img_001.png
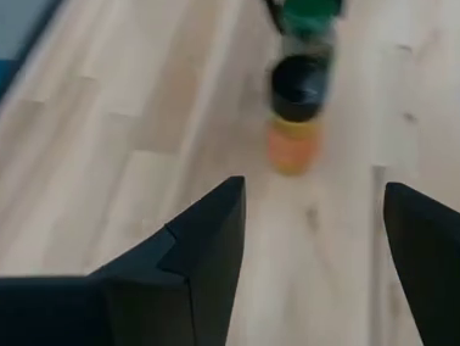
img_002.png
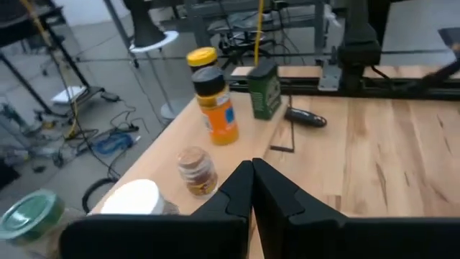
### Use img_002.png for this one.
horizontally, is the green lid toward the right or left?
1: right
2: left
2

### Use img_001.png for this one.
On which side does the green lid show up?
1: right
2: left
1

